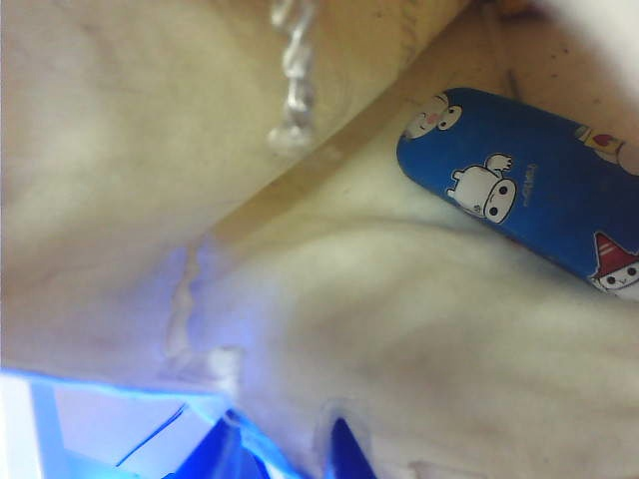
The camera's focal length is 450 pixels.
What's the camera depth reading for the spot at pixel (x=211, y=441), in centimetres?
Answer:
8.4
